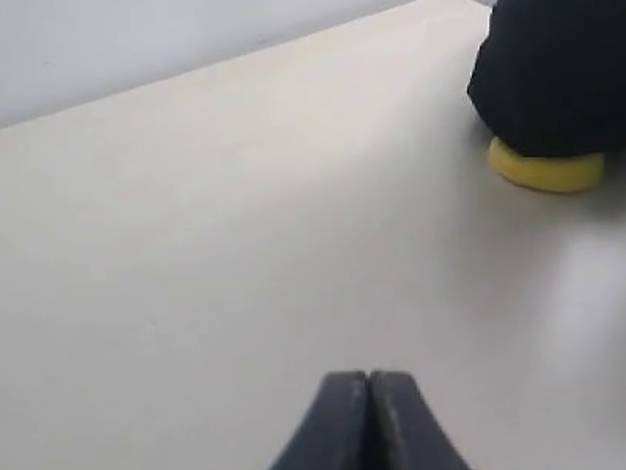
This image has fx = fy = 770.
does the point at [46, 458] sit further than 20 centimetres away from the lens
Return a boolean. True
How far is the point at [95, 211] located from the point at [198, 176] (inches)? 3.6 inches.
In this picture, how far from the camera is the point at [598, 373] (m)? 0.515 metres.
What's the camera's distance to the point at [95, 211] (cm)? 63.2 centimetres.
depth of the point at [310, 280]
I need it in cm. 57.6 centimetres.
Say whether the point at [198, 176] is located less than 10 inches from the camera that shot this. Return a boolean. False
